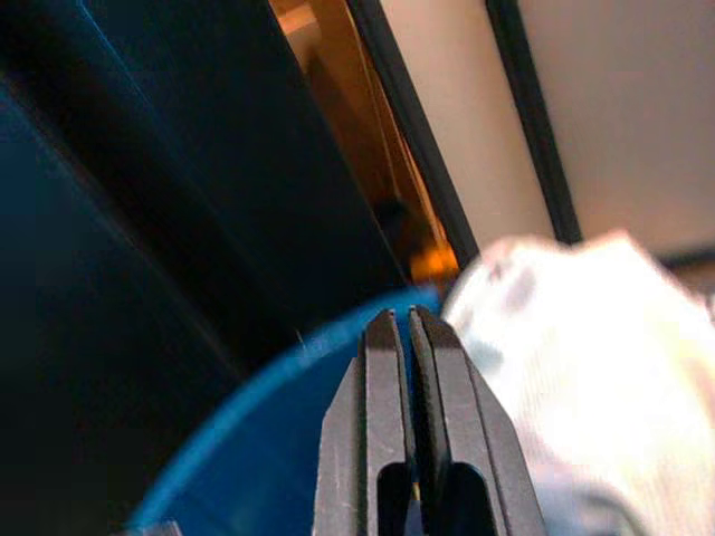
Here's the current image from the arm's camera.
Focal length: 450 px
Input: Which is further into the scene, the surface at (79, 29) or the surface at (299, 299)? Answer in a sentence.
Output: Between the surface at (79, 29) and the surface at (299, 299), the more distant from the lens is the surface at (299, 299).
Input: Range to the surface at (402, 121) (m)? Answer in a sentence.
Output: The camera is separated from the surface at (402, 121) by 0.593m.
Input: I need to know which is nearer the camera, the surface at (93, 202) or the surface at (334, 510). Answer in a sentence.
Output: Of the two, the surface at (93, 202) and the surface at (334, 510), the one nearest the camera is the surface at (334, 510).
